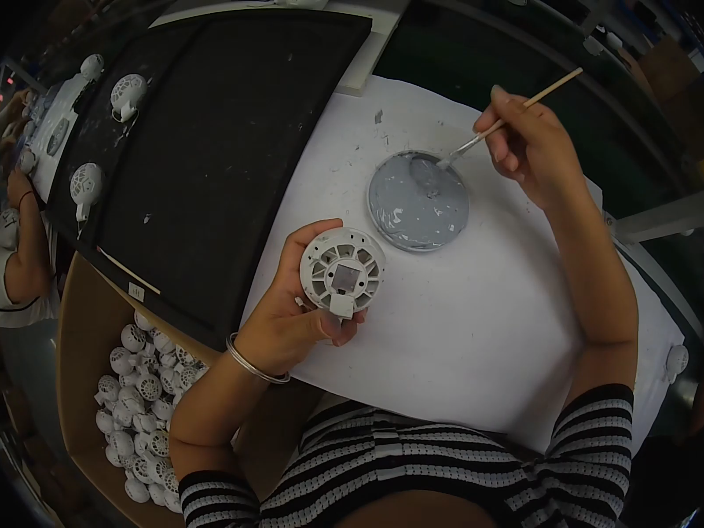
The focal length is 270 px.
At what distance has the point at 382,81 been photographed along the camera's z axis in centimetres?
27.2

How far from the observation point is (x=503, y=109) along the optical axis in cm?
15.0

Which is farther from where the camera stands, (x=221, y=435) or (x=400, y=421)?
(x=400, y=421)

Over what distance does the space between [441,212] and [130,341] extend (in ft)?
2.124

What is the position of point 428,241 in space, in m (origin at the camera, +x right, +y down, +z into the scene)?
(0.071, -0.021, 0.243)

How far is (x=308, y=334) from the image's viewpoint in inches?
7.31

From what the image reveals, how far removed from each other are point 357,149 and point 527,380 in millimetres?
318

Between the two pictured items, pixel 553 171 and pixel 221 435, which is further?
pixel 221 435

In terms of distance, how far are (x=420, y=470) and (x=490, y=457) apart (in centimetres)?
6.2

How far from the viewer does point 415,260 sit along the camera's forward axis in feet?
0.843

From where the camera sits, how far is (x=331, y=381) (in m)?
0.245

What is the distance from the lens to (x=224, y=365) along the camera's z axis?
20.7 cm

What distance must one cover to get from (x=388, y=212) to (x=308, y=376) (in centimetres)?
17.4

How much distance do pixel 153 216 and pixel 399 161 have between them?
0.283 metres

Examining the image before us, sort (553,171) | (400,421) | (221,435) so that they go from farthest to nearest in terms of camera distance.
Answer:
1. (400,421)
2. (221,435)
3. (553,171)

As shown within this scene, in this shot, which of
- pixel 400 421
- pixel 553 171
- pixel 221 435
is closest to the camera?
pixel 553 171

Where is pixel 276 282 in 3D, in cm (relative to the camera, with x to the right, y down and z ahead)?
(-5.5, 1.4, 19.3)

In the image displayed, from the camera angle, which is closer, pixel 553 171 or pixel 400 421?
pixel 553 171

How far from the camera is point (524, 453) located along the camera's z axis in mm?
252

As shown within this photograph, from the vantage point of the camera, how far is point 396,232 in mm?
242

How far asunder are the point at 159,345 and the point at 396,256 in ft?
1.877

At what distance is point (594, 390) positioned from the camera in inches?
6.04

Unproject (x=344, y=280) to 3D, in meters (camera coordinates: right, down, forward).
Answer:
(-0.005, 0.011, 0.181)
